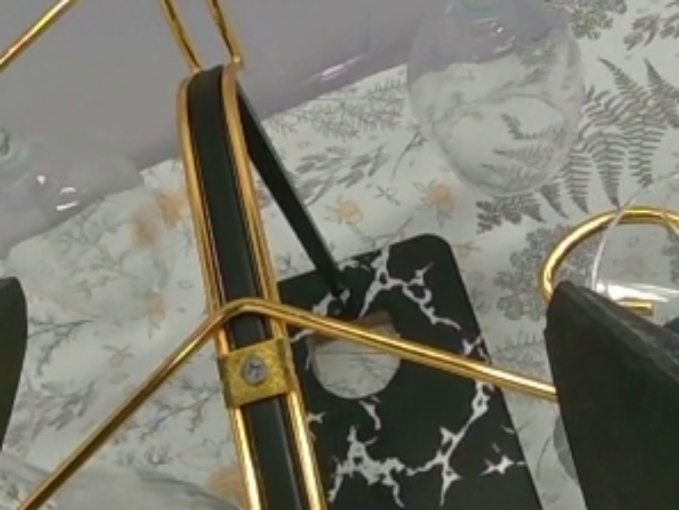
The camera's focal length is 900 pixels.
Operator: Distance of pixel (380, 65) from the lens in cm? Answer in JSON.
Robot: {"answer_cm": 62.1}
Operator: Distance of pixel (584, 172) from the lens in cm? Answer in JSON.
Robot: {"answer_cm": 54.7}
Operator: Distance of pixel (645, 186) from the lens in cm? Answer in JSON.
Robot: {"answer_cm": 53.5}
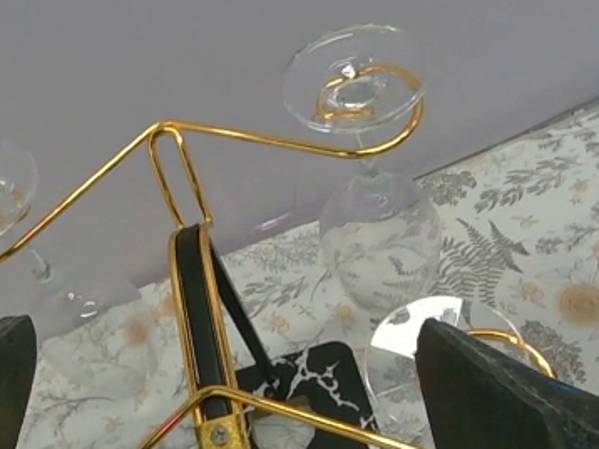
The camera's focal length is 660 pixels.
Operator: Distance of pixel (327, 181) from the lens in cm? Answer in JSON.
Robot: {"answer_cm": 64.5}
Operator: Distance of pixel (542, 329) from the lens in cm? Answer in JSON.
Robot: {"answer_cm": 54.2}
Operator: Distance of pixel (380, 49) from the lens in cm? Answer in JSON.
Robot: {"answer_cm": 32.9}
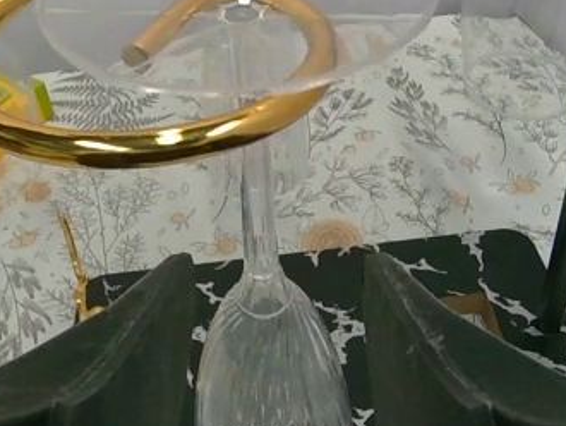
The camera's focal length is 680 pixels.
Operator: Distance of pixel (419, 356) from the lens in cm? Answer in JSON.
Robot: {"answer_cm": 8.9}
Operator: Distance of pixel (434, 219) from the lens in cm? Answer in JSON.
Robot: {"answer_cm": 43.4}
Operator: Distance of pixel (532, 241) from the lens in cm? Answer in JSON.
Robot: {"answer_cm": 39.1}
